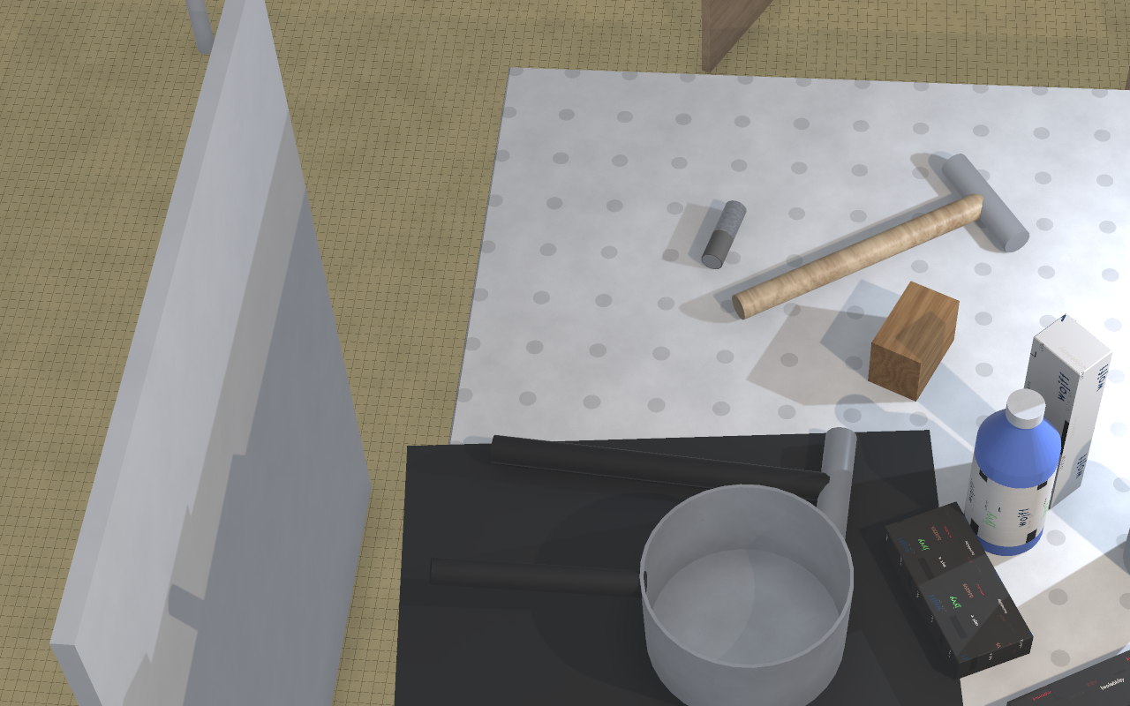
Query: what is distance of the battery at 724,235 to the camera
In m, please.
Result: 2.07 metres
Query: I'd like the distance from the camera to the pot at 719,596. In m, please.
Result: 1.86 metres
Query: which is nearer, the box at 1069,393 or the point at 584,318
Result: the box at 1069,393
